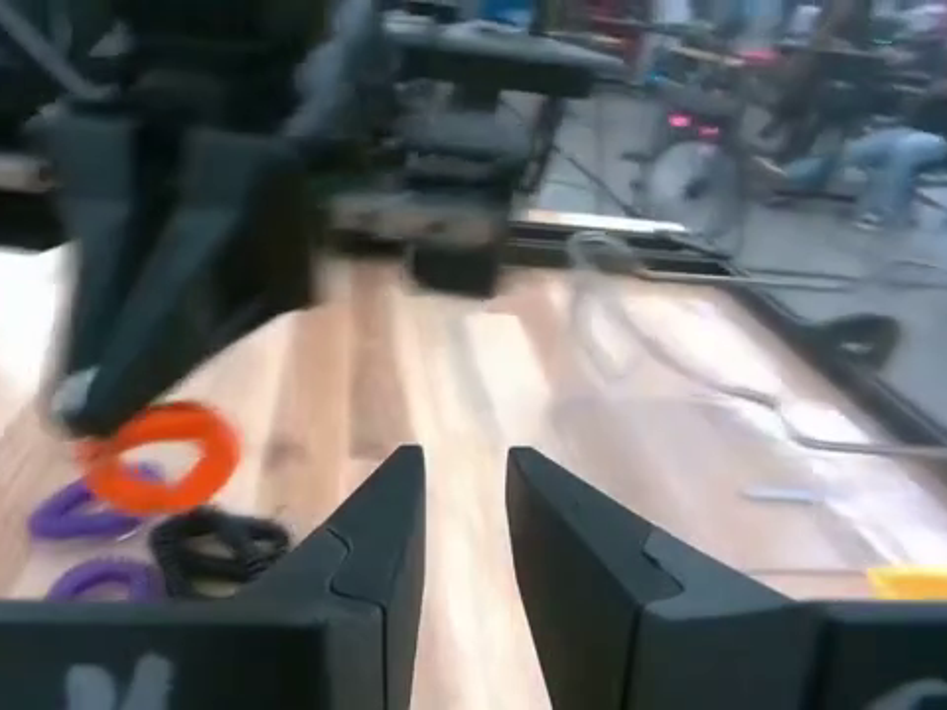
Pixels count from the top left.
Prompt: Relative to the yellow tray seen at (x=900, y=582), tell me if the orange keychain seen at (x=180, y=421) is right or left in the image.
Response: left

Prompt: with the yellow tray seen at (x=900, y=582) as reference, is the orange keychain seen at (x=180, y=421) up or down in the image
Response: up

